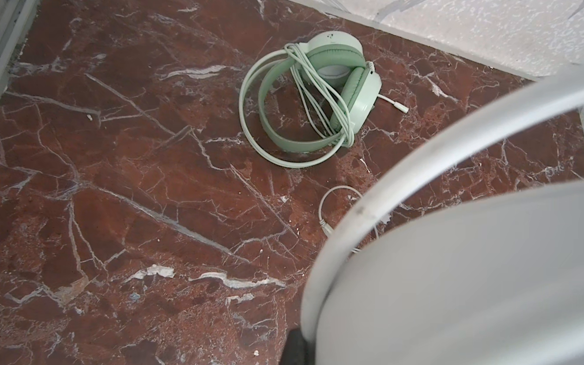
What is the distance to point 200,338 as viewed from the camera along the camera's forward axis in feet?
1.254

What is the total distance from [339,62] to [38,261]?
447 millimetres

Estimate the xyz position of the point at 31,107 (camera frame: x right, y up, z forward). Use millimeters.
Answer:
(-331, 90, 408)

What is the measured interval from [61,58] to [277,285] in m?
0.418

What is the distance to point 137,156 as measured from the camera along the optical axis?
42.2cm

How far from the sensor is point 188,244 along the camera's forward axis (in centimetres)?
40.7

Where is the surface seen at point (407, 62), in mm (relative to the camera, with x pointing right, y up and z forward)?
(240, 231, 590)

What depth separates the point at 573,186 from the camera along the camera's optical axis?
57mm

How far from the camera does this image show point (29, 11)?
0.444 meters

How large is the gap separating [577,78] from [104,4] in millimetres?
584

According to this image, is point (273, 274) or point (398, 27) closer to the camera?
point (273, 274)

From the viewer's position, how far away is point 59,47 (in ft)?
1.434

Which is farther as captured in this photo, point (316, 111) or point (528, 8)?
point (528, 8)

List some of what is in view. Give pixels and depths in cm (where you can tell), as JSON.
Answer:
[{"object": "blurred white mass", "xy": [535, 303]}, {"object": "mint-green headphones", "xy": [307, 97], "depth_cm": 50.2}]

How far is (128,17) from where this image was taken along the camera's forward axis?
47.3 centimetres

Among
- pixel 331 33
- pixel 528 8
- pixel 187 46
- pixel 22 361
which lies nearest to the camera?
pixel 22 361

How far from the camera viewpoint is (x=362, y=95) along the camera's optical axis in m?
0.417

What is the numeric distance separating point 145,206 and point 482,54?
0.750 m
